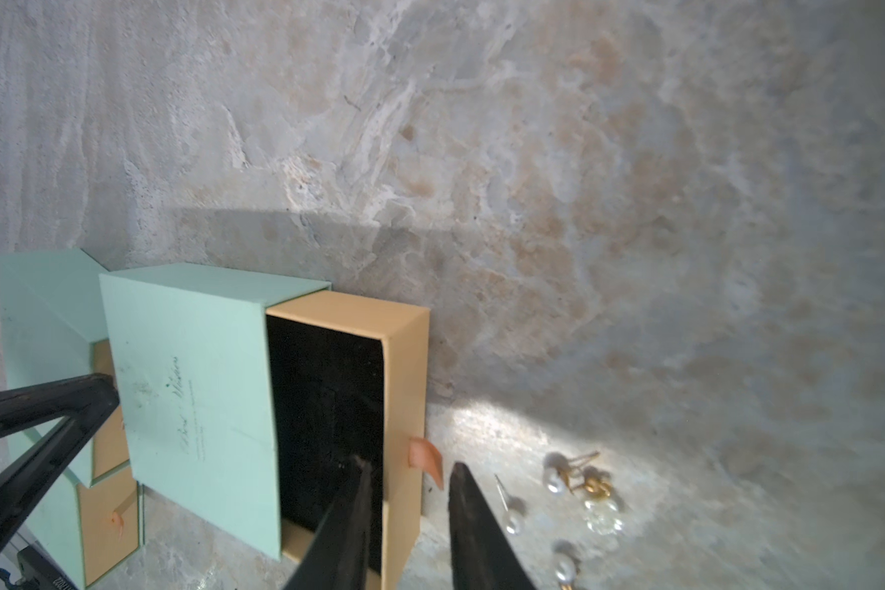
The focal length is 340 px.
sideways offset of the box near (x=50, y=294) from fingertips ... left 18.6 centimetres
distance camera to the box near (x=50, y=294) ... 17.0 centimetres
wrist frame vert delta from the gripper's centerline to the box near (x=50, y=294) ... up 1.1 centimetres
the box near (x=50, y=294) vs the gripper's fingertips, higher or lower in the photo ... higher
